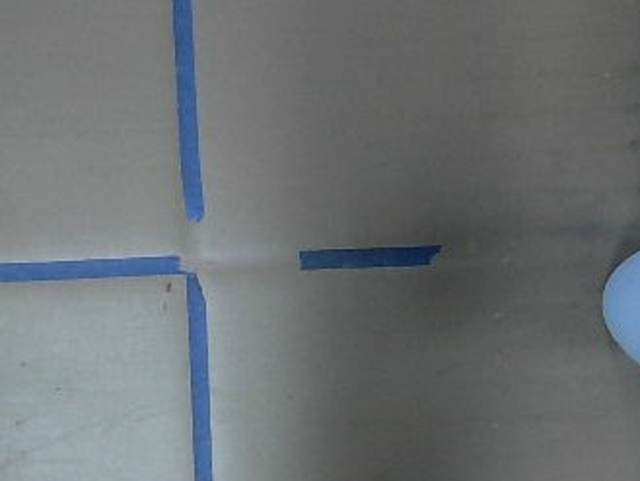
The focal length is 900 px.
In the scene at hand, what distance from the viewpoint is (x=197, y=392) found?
1.563 feet

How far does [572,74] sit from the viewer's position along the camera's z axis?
18.82 inches

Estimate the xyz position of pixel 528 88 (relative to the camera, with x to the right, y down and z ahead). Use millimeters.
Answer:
(106, -77, 477)

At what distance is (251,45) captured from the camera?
47.2 cm

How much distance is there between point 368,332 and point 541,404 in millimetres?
100

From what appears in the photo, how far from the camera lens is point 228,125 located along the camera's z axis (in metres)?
0.47

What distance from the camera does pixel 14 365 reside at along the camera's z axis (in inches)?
18.62

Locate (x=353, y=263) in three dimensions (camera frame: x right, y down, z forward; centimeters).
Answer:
(1.7, 1.2, 47.7)

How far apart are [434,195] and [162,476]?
20.9 cm

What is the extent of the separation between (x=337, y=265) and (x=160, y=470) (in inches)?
5.78

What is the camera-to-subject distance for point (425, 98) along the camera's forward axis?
1.561 feet

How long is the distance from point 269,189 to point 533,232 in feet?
0.46

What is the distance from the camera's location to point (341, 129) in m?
0.47

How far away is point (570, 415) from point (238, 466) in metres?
0.18

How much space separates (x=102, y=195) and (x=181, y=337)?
3.39 inches

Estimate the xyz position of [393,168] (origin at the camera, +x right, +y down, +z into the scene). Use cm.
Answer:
(3.8, -3.7, 47.6)

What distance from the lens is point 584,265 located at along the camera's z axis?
48.1 centimetres

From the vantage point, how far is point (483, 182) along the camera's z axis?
1.569ft
